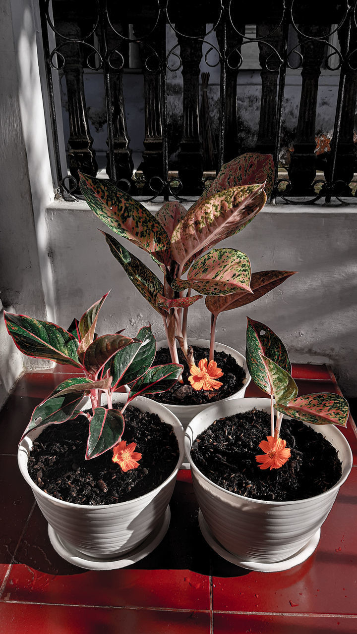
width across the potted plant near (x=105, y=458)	197 mm
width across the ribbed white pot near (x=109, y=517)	180 mm
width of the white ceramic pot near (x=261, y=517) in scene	198 mm
